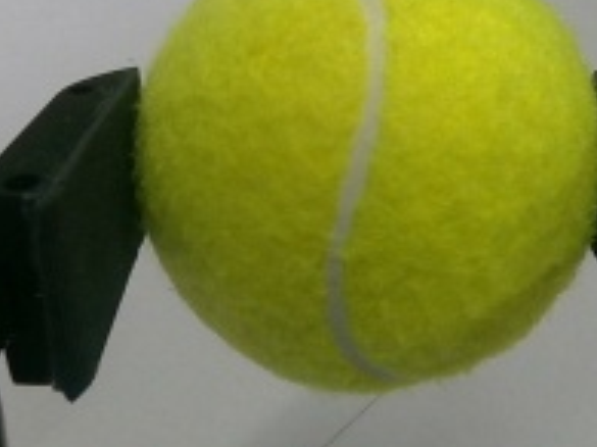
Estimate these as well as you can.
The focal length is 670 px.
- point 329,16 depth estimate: 8cm
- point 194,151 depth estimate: 8cm
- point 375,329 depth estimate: 8cm
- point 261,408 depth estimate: 21cm
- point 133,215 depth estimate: 10cm
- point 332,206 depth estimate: 8cm
